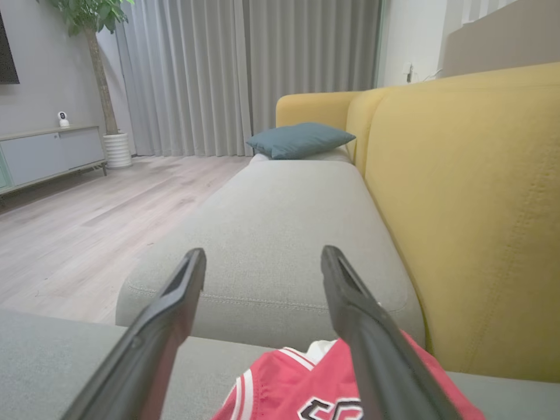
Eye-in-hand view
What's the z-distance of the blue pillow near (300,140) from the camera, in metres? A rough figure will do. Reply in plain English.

1.5 meters from the camera.

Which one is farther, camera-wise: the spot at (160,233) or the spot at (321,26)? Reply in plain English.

The farther one is the spot at (321,26).

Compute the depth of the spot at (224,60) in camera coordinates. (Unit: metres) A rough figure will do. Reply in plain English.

I'd estimate 3.3 meters.

